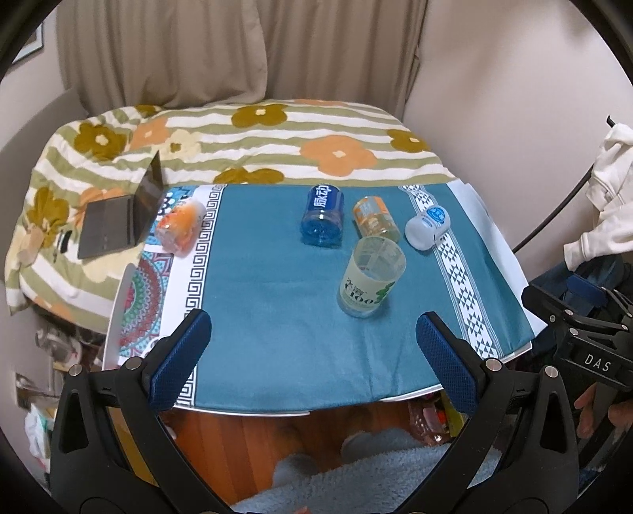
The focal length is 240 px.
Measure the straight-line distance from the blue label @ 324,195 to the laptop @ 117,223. ~682 mm
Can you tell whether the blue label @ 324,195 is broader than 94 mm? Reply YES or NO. NO
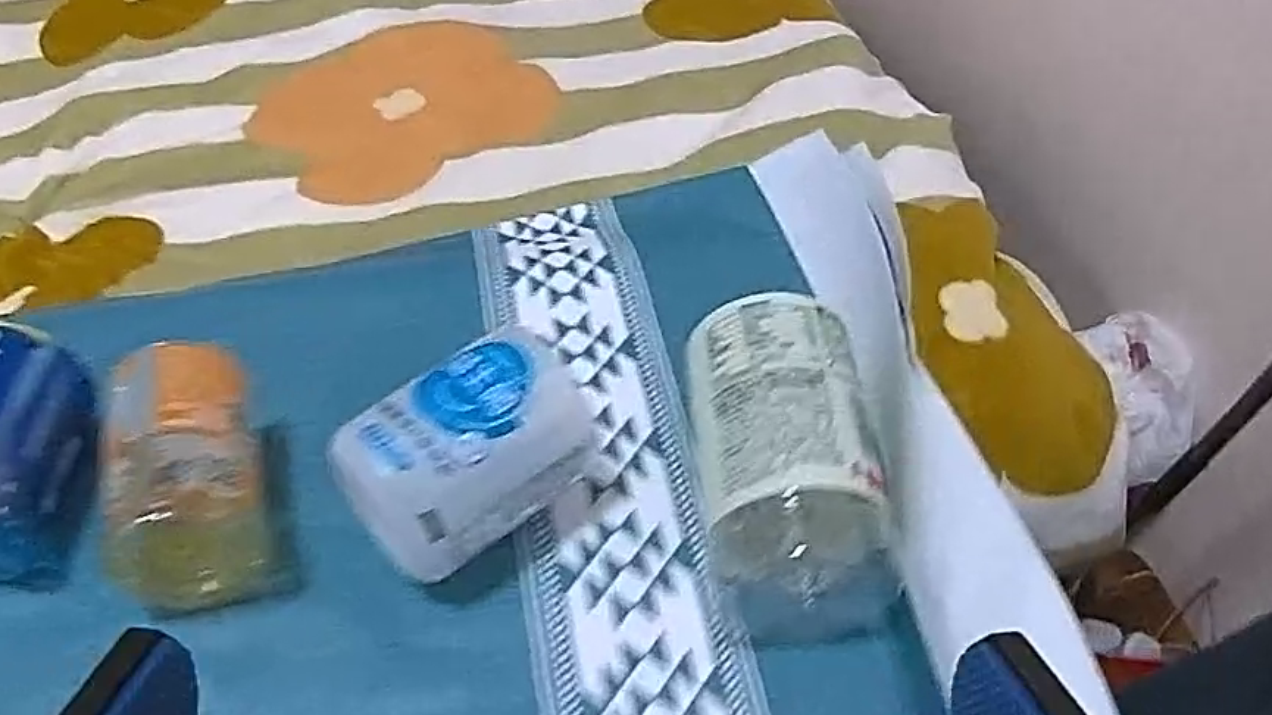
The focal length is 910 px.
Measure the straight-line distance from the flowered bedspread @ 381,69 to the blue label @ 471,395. ~650 mm
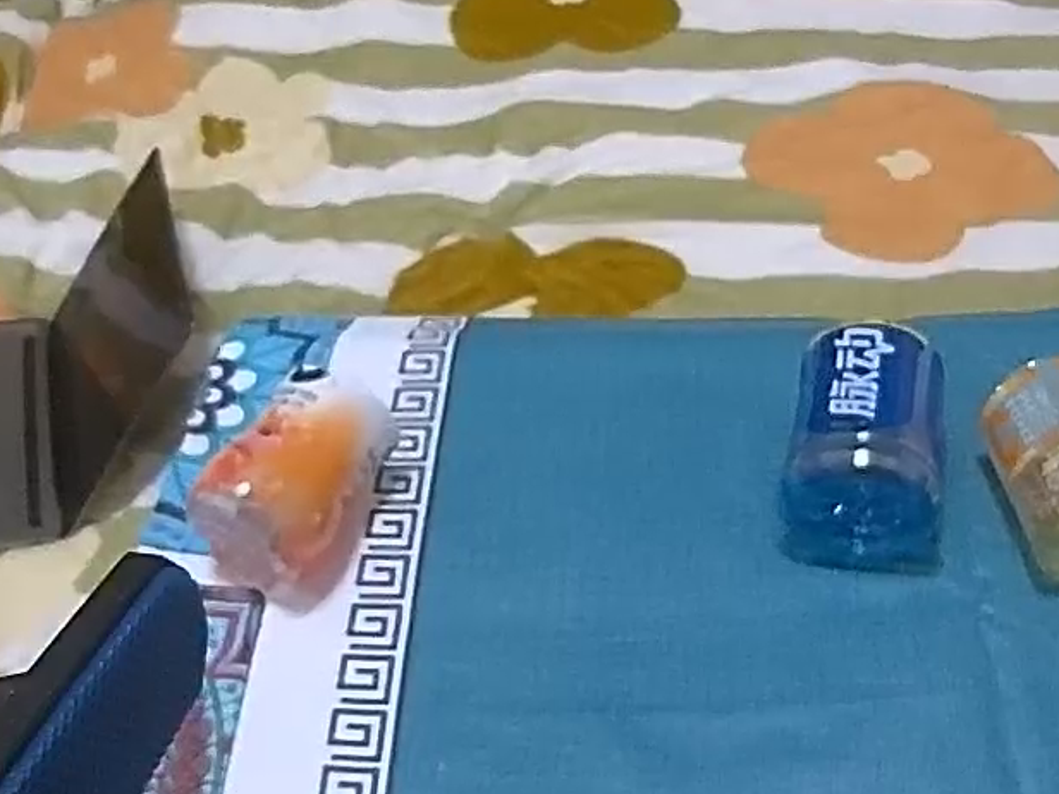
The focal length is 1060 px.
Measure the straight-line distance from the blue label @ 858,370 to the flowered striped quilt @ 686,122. ~623 mm
